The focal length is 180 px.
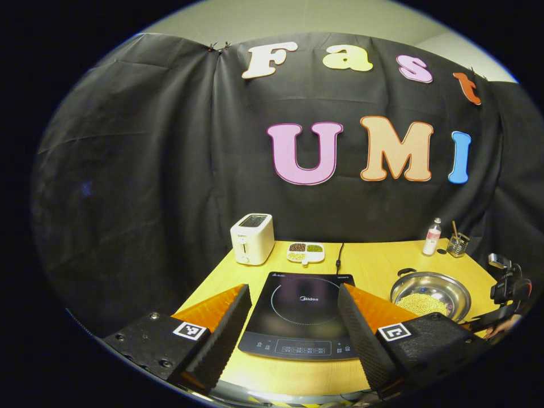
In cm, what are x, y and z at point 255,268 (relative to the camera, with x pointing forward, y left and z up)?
(63.6, 6.8, -27.1)

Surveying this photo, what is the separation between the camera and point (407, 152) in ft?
1.846

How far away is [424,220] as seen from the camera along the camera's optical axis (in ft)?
2.028

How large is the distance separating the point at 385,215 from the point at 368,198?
0.118 metres

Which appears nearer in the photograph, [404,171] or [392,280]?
[392,280]

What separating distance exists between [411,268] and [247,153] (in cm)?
87.1

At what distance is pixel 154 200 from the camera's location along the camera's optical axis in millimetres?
577

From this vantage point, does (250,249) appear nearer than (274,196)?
Yes

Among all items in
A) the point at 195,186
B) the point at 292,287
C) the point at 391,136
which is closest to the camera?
the point at 292,287

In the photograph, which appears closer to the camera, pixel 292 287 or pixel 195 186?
pixel 292 287

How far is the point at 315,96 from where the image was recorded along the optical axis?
2.018ft

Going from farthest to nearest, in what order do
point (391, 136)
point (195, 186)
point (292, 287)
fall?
point (195, 186) → point (391, 136) → point (292, 287)

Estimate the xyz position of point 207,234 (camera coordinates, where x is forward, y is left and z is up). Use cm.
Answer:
(82.0, 31.5, -16.4)

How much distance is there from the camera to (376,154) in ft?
2.010

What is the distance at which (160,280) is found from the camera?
56.3cm

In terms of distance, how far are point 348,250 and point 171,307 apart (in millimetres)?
847

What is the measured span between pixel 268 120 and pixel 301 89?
0.217 m

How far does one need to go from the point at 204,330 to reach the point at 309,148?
72.9cm

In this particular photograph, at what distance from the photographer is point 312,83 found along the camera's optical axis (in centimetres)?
60.2

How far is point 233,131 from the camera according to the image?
2.484ft

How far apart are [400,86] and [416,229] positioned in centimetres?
76.8

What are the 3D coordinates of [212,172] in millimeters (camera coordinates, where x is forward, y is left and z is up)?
(816, 286, 168)

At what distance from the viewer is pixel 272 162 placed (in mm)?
751
